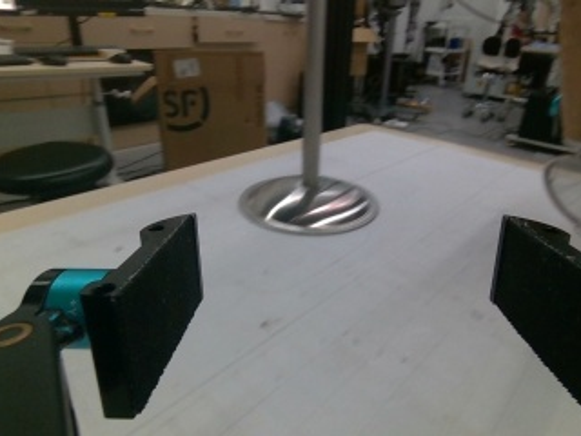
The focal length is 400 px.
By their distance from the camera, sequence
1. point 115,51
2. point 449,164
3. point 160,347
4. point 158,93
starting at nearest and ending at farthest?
point 160,347, point 449,164, point 115,51, point 158,93

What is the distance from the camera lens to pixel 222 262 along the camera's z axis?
0.32 metres

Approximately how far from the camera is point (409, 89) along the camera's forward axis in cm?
410.8

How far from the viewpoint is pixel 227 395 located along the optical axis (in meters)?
0.21

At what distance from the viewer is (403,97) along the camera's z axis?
3.99 meters

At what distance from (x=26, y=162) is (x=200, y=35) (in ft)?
6.26

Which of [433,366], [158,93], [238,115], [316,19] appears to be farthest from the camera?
[238,115]

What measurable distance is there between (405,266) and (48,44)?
239.3 cm

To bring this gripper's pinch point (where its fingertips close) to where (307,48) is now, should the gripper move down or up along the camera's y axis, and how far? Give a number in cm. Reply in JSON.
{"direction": "up", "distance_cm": 16.1}

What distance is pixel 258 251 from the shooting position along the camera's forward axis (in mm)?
338

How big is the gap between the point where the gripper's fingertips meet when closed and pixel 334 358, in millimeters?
143

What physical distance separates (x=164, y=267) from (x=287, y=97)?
3.43 meters

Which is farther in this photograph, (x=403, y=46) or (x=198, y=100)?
(x=403, y=46)

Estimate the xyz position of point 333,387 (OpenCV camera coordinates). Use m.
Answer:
(0.024, 0.093, 0.215)

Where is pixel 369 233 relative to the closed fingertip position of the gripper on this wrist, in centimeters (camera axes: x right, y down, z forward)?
(6.0, 0.7, 25.7)

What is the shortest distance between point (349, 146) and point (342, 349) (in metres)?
0.43

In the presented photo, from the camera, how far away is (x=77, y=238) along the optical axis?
0.35 m

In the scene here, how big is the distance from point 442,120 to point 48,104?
3.12m

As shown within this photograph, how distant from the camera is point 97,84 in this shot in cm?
176.7

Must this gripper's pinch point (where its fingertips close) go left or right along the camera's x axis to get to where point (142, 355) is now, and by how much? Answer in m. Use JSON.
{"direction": "left", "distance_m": 0.043}

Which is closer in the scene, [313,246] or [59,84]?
[313,246]

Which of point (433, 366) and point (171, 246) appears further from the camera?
point (433, 366)

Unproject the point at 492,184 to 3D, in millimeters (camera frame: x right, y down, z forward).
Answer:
(261, -43, 494)

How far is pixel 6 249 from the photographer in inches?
13.10

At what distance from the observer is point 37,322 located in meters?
0.07

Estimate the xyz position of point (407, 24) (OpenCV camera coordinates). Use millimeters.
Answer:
(1173, -1933, 3868)

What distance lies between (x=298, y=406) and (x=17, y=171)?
1.11 meters
